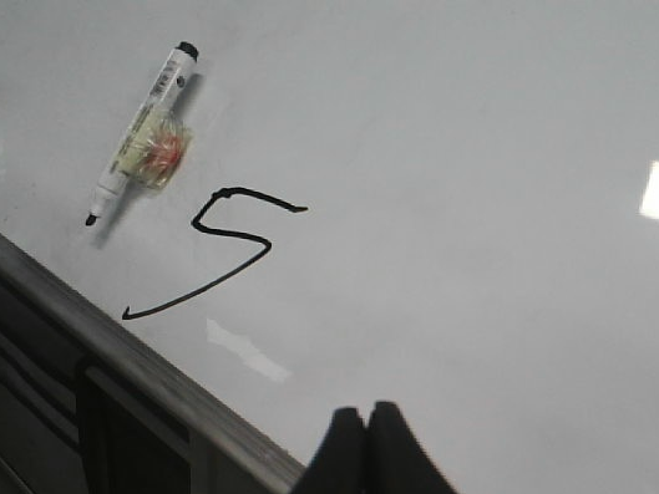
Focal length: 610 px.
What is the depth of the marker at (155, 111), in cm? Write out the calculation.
Actual span ~ 13.0 cm
Opposite edges: (93, 223), (192, 46)
Span in pixels = sqrt((192 - 93)**2 + (223 - 46)**2) = 203 px
Depth = focal length * actual span / span in pixels = 610 * 13.0 / 203 = 39.1 cm
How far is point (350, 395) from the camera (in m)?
0.30
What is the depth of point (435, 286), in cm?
30.1
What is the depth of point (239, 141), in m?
0.38
